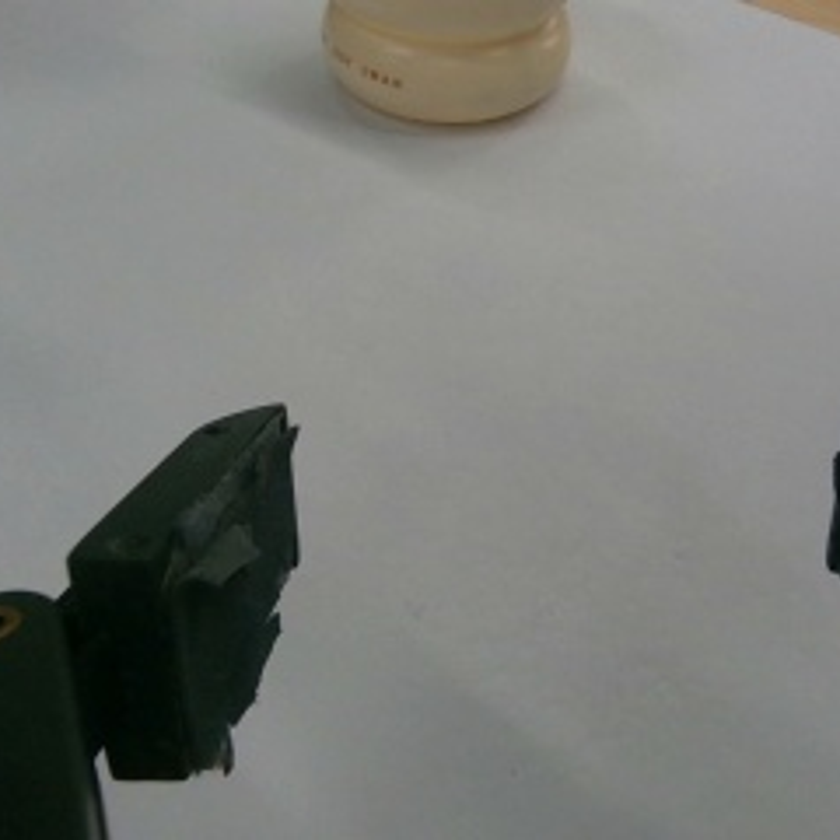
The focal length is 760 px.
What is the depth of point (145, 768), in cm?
7.0
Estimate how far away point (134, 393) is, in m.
0.213
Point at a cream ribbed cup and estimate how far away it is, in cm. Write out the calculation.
Pixel: (449, 57)
Opposite edges: (330, 63), (565, 63)
Size in pixels = 565 − 330 = 235 px
Real size ≈ 9.2 cm
Distance = focal length × real size / size in pixels = 760 × 9.2 / 235 = 29.8 cm
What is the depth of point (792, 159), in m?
0.300
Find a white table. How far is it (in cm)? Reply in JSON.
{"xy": [593, 316], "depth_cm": 24.0}
